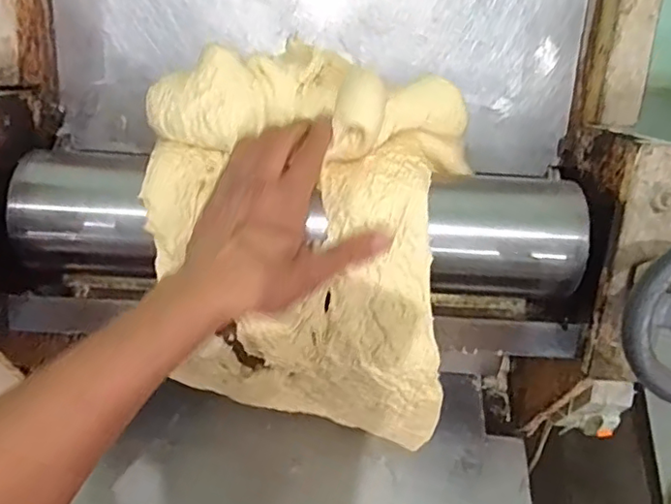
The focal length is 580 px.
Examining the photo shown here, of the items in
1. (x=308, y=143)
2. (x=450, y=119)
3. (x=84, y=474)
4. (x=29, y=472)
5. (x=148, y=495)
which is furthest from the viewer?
(x=148, y=495)

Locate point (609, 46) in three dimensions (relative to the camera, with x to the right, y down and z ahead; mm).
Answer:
(245, -184, 517)

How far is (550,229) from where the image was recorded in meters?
0.506

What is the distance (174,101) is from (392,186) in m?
0.201

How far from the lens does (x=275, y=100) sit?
0.503 metres

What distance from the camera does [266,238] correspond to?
0.412 meters

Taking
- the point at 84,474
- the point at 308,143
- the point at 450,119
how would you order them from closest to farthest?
the point at 84,474 < the point at 308,143 < the point at 450,119

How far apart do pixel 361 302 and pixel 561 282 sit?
181mm

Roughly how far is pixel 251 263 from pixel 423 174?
0.186 meters

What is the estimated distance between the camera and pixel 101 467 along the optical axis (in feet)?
2.247

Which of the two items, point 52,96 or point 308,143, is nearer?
point 308,143

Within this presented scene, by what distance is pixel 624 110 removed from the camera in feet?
1.732

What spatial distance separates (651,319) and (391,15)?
14.80 inches

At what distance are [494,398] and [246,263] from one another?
46.9cm

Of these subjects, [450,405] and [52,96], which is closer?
[52,96]

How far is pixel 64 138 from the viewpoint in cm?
59.7

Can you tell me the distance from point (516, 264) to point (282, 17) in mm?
328

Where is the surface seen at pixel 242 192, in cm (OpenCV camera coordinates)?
(-6.8, -4.4, 43.1)

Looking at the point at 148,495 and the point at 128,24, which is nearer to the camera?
the point at 128,24

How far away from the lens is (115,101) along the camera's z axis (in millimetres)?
598

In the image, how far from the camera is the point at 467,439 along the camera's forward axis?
71.6 cm

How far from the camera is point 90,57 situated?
0.582 metres

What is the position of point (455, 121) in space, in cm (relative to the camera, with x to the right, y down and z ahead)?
(11.2, -12.1, 54.0)
